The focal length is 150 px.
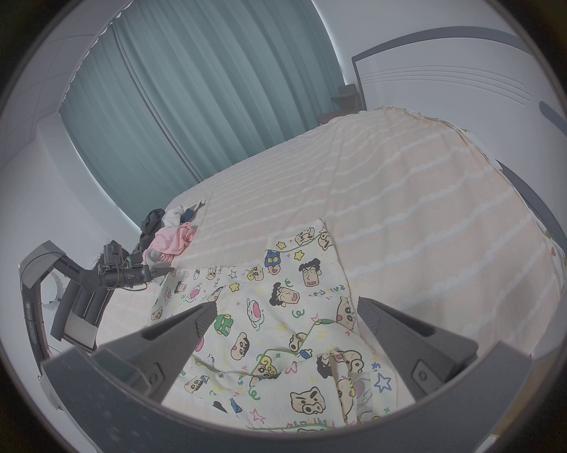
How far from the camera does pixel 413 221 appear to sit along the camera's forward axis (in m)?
0.233

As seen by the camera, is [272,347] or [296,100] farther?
[296,100]

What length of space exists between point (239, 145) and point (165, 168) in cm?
93.0

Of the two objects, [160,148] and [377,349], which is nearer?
[377,349]

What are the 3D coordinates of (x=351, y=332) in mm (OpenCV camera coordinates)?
(96, 147, 177)

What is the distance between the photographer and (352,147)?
480 millimetres

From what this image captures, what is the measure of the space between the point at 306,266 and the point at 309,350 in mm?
152

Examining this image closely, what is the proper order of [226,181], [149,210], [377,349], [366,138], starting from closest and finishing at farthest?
[377,349] < [366,138] < [226,181] < [149,210]

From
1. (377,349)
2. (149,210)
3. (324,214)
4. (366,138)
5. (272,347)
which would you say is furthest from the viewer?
(149,210)

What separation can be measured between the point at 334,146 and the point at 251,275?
22.50 inches

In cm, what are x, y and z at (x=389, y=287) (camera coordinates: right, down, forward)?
(16.7, 9.5, 20.2)

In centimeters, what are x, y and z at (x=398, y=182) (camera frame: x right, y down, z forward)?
(26.1, -10.0, 29.0)

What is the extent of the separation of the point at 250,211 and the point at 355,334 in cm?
47.0

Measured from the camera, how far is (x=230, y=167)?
3.937 feet

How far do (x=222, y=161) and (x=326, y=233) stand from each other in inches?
59.77

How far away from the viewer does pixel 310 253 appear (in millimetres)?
313

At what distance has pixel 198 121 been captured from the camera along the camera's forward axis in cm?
115.7

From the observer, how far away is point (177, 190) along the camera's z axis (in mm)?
1628

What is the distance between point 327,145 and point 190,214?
0.758m

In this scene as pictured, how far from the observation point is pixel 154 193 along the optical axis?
1611mm

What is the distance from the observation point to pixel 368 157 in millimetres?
400

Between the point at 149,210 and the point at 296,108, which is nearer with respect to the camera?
the point at 296,108

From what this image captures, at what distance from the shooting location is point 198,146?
132.1cm
